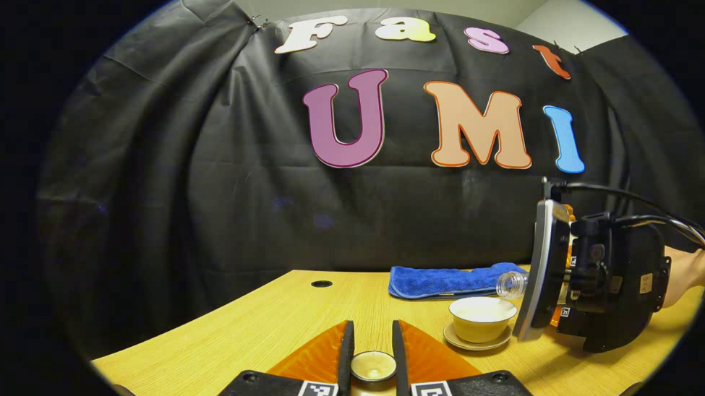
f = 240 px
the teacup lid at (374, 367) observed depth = 0.092 metres.
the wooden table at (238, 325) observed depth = 0.271 metres.
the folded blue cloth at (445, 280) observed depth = 0.399 metres.
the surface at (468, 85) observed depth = 0.588 metres.
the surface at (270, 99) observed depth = 0.697 metres.
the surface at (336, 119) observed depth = 0.638 metres.
